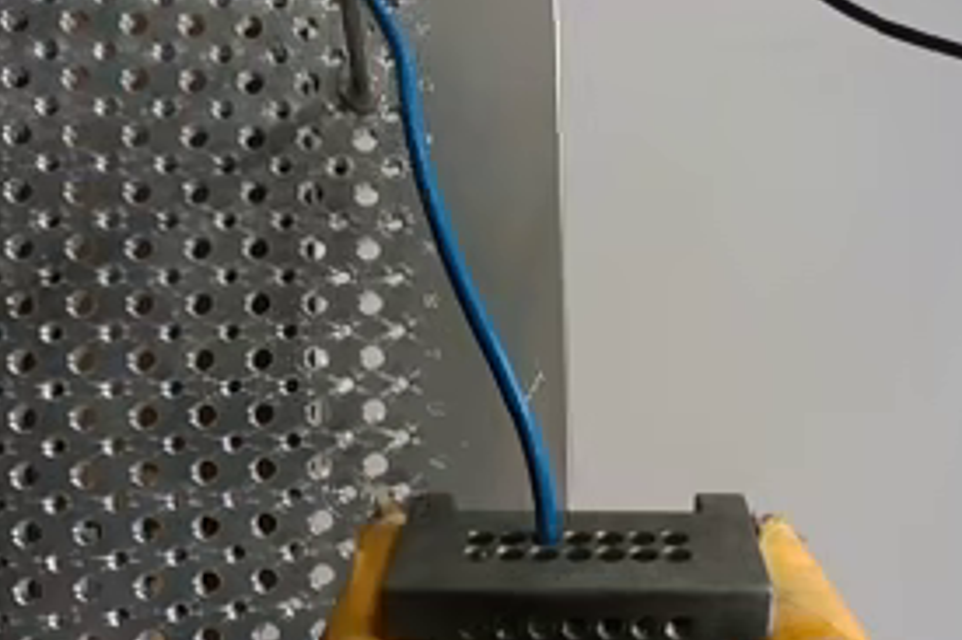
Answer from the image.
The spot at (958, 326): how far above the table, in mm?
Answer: 0
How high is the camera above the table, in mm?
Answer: 396
